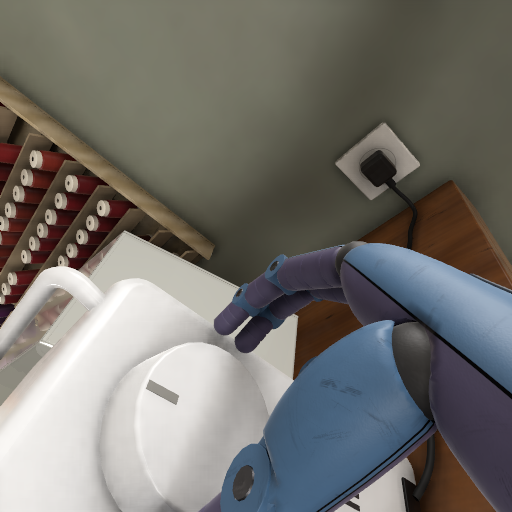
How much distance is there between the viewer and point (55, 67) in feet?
1.640

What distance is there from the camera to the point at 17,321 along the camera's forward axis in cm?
21.3

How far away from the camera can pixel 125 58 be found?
18.84 inches

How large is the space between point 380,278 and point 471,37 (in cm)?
44.9

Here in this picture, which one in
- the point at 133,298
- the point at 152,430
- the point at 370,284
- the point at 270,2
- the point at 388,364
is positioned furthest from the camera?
the point at 270,2

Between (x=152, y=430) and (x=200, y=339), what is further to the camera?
(x=200, y=339)

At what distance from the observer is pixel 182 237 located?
0.605 metres

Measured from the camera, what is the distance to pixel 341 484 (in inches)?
3.23

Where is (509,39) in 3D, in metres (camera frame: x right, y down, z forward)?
(0.286, -0.244, 0.404)

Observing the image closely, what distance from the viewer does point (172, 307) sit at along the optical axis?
0.214m

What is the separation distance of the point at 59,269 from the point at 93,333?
4.4 cm

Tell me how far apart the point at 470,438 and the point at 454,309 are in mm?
26

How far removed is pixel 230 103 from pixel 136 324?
0.392 meters

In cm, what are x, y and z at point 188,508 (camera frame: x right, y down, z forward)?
(-2.5, 9.5, 13.4)

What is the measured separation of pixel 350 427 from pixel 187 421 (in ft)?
0.310

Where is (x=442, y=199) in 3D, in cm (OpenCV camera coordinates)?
(25.9, -7.8, 49.7)

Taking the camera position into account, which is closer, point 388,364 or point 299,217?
point 388,364

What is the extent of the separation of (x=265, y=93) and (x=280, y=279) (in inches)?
14.89

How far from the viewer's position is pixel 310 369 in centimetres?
9.2

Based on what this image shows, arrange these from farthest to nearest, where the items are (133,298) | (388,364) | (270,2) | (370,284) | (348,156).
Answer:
(348,156), (270,2), (133,298), (370,284), (388,364)

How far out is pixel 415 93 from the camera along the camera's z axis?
0.452 meters

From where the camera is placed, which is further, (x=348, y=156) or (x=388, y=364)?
(x=348, y=156)

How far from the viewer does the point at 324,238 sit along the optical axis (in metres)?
0.610
